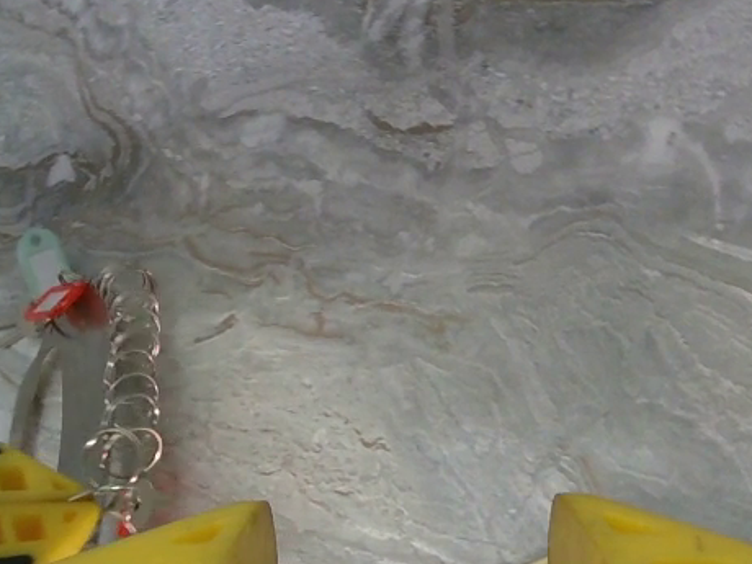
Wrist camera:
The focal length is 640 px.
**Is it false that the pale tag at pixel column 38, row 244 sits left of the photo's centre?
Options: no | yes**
no

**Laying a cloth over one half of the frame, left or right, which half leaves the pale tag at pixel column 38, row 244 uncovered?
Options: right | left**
right

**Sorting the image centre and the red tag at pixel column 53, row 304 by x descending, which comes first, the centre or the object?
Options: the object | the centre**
the centre

